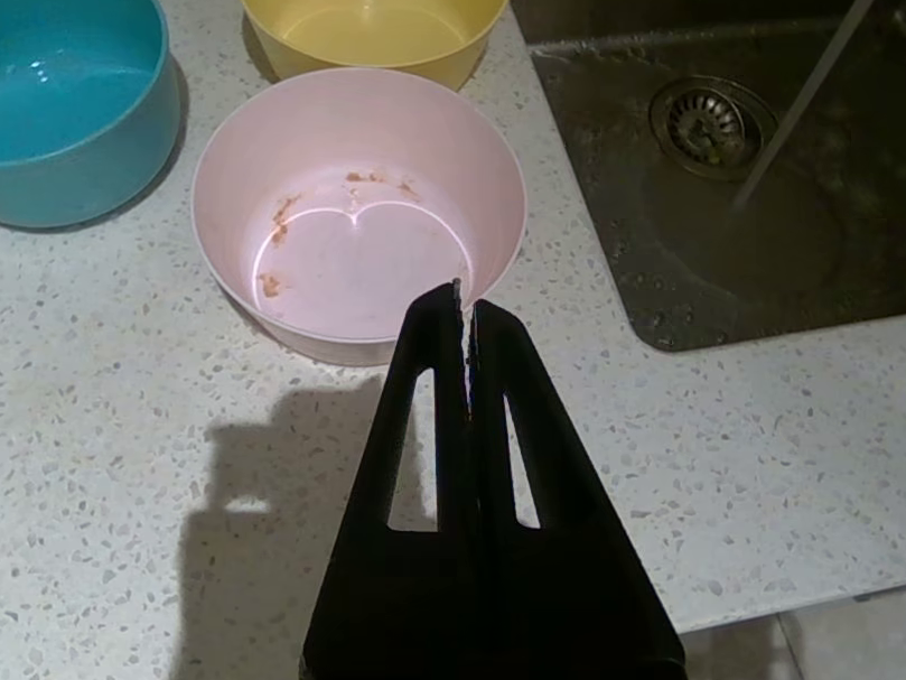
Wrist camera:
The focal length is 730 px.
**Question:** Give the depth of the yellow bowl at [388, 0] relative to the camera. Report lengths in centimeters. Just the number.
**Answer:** 36.7

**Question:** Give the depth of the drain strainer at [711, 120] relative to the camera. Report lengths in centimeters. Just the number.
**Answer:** 65.7

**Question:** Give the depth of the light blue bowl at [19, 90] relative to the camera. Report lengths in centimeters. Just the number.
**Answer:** 33.1

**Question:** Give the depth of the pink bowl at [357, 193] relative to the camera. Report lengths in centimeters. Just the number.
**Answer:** 31.7

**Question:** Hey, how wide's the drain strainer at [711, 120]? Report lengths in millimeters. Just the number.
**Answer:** 103

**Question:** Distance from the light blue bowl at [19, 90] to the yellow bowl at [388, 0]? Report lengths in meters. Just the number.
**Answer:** 0.181

